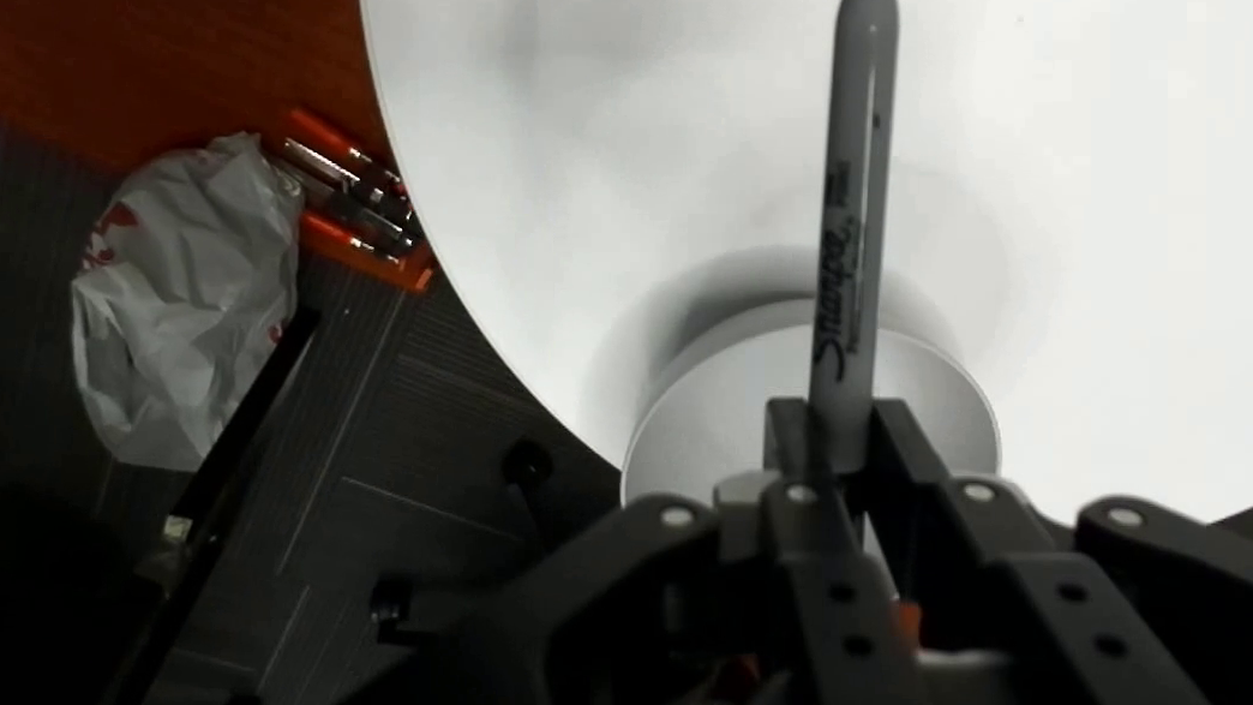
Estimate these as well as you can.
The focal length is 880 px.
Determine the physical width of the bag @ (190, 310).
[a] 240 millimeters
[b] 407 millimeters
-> a
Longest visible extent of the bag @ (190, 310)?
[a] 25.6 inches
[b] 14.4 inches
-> b
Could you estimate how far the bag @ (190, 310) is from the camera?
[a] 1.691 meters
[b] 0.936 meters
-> b
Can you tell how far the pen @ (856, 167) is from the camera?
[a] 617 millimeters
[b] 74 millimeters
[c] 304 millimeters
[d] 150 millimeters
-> d
